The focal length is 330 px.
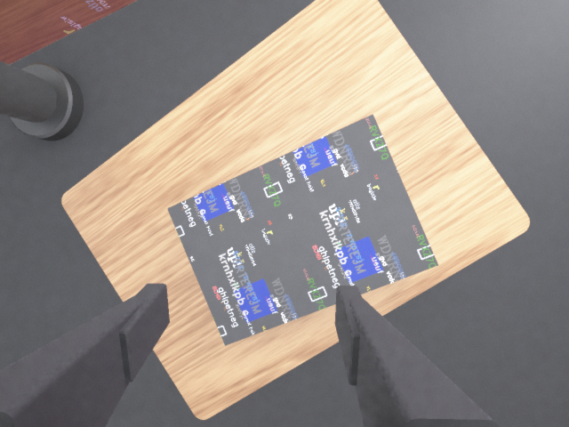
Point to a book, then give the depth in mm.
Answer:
(302,232), 343 mm

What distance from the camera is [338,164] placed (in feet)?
1.100

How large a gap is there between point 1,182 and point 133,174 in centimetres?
18.7

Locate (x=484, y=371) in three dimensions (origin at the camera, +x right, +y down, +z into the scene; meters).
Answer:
(0.217, 0.171, 0.353)

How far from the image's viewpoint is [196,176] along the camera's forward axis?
38.8cm

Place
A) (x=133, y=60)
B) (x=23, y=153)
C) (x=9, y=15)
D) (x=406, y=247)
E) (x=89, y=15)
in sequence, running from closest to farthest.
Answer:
(x=406, y=247)
(x=133, y=60)
(x=23, y=153)
(x=9, y=15)
(x=89, y=15)

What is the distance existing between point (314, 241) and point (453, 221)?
0.152 m

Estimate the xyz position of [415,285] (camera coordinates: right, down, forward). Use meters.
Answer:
(0.144, 0.079, 0.358)

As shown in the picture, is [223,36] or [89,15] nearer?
[223,36]

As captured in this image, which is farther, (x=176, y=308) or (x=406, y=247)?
(x=176, y=308)

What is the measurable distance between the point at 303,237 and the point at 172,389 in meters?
0.257

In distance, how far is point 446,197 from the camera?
350mm

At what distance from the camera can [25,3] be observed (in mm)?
551

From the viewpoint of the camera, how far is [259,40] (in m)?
0.371

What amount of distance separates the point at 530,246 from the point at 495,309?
0.245 ft

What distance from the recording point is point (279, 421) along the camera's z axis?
38.7 centimetres

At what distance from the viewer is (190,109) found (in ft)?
1.263

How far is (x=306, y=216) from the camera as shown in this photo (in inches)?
13.47
